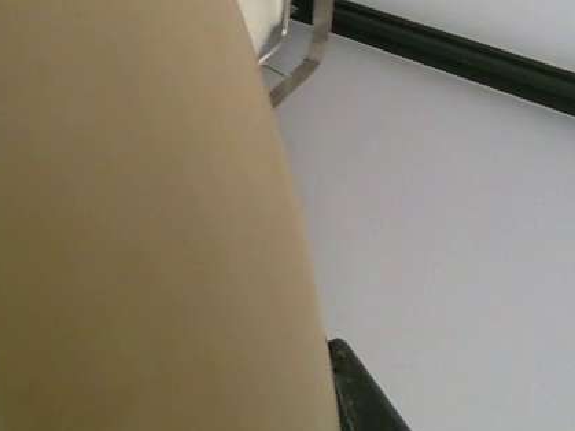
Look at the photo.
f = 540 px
- What's the z-distance of the spot at <557, 207> from the camera?
- 46.5 cm
- Tell me how far into the scene the spot at <564, 212> sits, measured from the camera.
- 46.3 cm
- Camera-to-spot at <553, 339> range?
- 39.9 cm
- quick check: the spot at <479, 120> or the spot at <449, 327> closer to cam?
- the spot at <449, 327>
